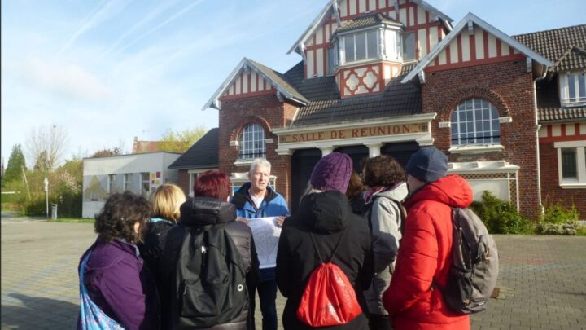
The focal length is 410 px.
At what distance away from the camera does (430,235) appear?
93.3 inches

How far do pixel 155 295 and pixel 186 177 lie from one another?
67.0 feet

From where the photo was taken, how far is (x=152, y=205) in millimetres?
3340

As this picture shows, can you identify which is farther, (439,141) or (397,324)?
(439,141)

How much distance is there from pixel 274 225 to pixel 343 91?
1491cm

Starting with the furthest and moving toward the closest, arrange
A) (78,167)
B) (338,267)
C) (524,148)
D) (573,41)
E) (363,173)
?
(78,167), (573,41), (524,148), (363,173), (338,267)

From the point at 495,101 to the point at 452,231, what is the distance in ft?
44.2

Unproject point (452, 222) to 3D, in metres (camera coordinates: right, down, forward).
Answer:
(0.96, 0.35, 2.44)

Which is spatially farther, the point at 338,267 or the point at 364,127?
the point at 364,127

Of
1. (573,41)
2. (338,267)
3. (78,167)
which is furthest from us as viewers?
(78,167)

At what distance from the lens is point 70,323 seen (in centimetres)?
515

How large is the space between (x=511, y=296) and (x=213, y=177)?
5.17 meters

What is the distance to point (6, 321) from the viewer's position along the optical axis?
5.14 meters

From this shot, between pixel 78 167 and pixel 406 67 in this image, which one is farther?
pixel 78 167

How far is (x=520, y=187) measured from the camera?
13672 mm

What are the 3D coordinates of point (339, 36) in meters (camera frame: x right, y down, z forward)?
(2.06, -5.67, 17.89)

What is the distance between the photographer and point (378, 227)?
9.67 ft

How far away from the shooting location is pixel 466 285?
238 centimetres

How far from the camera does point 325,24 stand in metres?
19.6

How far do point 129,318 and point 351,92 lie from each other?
52.9 feet

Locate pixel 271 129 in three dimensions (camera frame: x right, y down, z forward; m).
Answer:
(-0.94, -1.53, 17.77)

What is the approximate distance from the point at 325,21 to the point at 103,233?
61.3ft

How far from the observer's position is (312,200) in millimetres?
2500
